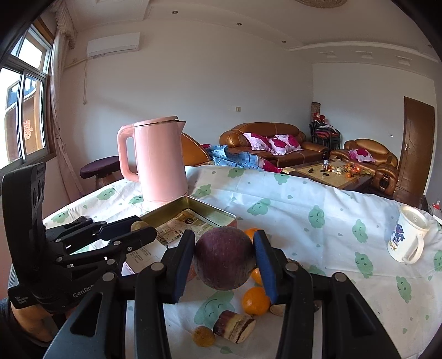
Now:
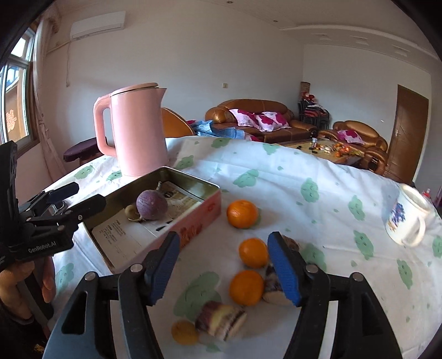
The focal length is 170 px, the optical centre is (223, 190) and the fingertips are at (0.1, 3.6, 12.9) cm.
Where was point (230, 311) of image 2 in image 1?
[242, 318]
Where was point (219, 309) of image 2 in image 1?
[233, 317]
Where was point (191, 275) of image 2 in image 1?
[210, 291]
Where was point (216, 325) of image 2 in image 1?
[230, 330]
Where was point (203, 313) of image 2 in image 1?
[220, 319]
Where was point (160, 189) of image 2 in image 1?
[182, 216]
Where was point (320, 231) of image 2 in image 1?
[324, 254]
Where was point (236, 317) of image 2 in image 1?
[246, 323]
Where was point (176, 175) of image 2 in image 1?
[195, 204]
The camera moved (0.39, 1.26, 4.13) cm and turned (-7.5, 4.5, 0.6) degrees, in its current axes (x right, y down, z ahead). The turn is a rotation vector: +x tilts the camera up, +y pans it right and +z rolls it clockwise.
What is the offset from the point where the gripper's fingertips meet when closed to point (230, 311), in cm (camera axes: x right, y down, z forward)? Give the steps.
Same point in image 1: (242, 318)
Lens distortion: too large to triangulate
Depth by eye: about 12.0 cm
Right of the camera: about 0.7 cm
Down from the camera: about 10.6 cm
From the fingertips = (right, down, depth) - fingertips = (0.7, 10.6, 12.0) - (0.1, 3.6, 12.9) = (0.6, 7.0, -0.9) cm
Would closing now pinch that exact spot? no
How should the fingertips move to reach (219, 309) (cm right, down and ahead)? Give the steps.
Same point in image 1: (233, 317)
Lens distortion: too large to triangulate
Depth by eye: about 12.2 cm
Right of the camera: about -0.3 cm
Down from the camera: about 10.5 cm
From the fingertips = (right, down, depth) - fingertips = (-0.3, 10.5, 12.2) - (0.1, 3.6, 12.9) = (-0.4, 6.9, -0.7) cm
Would closing now pinch that exact spot? no
